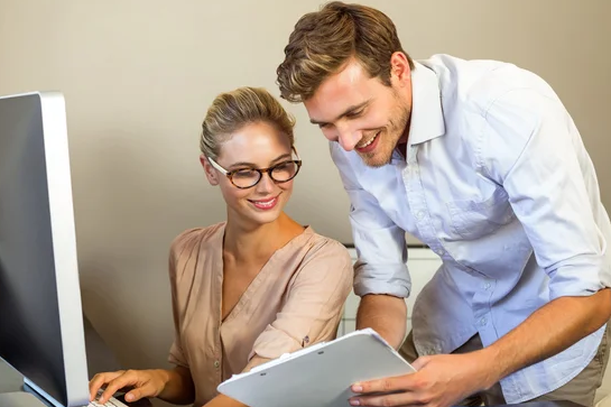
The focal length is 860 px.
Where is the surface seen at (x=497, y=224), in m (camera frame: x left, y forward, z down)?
(-0.39, 1.74, 0.04)

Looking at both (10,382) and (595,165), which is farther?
(595,165)

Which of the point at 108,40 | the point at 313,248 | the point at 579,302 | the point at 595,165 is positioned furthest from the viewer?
the point at 595,165

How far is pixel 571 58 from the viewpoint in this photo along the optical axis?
2.89 m

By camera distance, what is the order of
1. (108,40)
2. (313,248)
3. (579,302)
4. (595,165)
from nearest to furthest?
(579,302) < (313,248) < (108,40) < (595,165)

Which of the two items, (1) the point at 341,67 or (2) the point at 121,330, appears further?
(2) the point at 121,330

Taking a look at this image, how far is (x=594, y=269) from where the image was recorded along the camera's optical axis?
4.88 ft

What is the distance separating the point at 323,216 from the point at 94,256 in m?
0.73

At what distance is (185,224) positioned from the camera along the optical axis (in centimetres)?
266

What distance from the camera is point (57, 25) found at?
2.50 meters

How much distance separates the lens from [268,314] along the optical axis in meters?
1.81

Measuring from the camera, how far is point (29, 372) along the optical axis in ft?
4.23

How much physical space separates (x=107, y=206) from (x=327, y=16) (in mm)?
1236

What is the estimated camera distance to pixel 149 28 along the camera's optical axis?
2.54 metres

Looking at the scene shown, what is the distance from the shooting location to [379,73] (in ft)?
5.31

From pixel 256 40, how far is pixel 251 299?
41.0 inches

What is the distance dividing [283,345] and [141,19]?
1.32 m

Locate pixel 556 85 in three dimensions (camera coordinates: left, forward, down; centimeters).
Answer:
(-85, 289, -40)

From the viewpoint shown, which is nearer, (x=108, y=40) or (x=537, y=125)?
(x=537, y=125)

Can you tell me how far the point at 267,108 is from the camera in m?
1.84

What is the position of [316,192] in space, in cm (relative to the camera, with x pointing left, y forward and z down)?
(-4, 274, -4)

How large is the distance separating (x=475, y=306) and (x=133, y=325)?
1250mm

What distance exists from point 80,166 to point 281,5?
2.57ft
